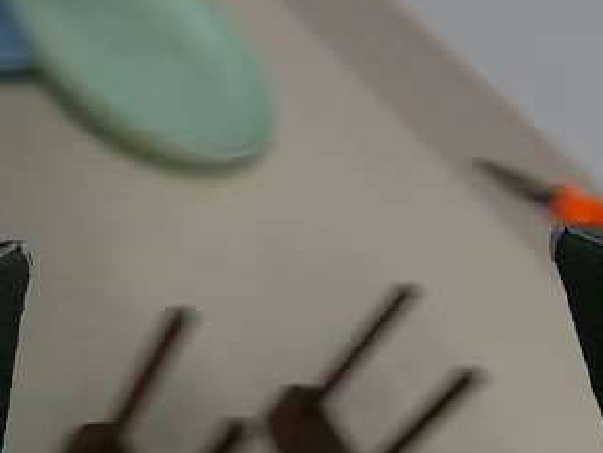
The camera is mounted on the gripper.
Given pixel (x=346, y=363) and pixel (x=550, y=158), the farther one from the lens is pixel (x=550, y=158).
